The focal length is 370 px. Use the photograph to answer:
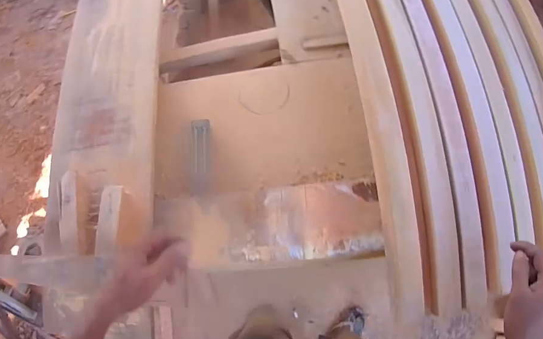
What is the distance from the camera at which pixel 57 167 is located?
63.1cm

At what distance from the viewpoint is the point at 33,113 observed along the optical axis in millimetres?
1676

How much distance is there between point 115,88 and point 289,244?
1.436 feet

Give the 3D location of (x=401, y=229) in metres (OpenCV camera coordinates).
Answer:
(0.179, 0.080, 0.482)

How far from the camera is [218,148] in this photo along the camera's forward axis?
64.1cm

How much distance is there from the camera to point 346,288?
4.352 feet

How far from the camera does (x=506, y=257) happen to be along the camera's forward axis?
17.42 inches

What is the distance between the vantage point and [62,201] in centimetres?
57.7

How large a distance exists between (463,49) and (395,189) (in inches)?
10.49

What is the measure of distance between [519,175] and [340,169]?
0.305 metres

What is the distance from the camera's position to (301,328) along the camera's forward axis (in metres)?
1.349

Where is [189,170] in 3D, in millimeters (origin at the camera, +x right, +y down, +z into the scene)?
(-142, 2, 637)

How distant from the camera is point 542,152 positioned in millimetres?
472

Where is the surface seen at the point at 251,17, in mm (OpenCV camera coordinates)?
(-51, -468, 1075)

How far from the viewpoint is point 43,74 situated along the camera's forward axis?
1765 millimetres

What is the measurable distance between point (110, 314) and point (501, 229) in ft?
1.690
